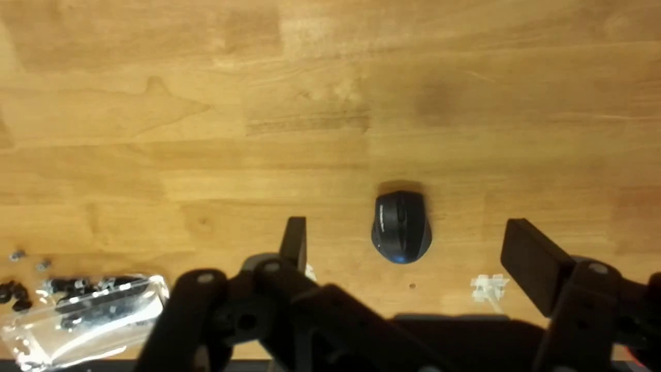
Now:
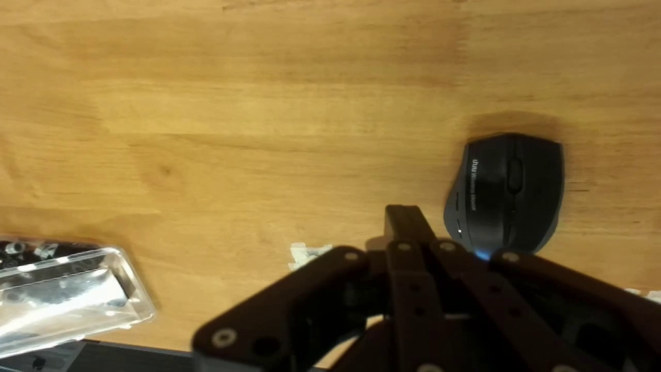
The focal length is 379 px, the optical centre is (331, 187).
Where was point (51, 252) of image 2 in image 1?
[111, 283]
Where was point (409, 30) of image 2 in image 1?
[342, 144]
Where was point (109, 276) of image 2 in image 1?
[156, 296]
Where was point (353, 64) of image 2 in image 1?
[315, 159]
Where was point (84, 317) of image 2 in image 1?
[134, 329]
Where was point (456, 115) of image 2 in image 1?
[370, 183]
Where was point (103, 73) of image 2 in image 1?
[172, 167]
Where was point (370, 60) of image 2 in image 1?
[323, 157]
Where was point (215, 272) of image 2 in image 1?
hidden
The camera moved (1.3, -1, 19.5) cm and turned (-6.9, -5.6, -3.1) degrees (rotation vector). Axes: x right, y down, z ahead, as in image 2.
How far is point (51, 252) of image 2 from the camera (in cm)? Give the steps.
Same point in image 1: (111, 283)
Lens distortion: small
With the camera's turn undone = (111, 283) rotated by (6.9, 5.6, 3.1) degrees = (159, 222)
Parallax in x = 159 - 51 = 108 px
Pixels from centre = 159 - 331 = -172 px
Depth = (focal length * move right - pixels from centre * move ahead) / parallax = (379 * 1.3 - (-172) * 19.5) / 108 = (492.7 - (-3354)) / 108 = 3846.7 / 108 = 35.6 cm
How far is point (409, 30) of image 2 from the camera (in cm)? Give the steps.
Same point in image 1: (342, 144)
Lens distortion: small
With the camera's turn undone = (342, 144) rotated by (6.9, 5.6, 3.1) degrees = (384, 98)
Parallax in y = 98 - 30 = 68 px
Pixels from centre = 98 - 187 = -89 px
Depth = (focal length * move down - pixels from centre * move ahead) / parallax = (379 * (-1) - (-89) * 19.5) / 68 = (-379 - (-1735.5)) / 68 = 1356.5 / 68 = 19.9 cm
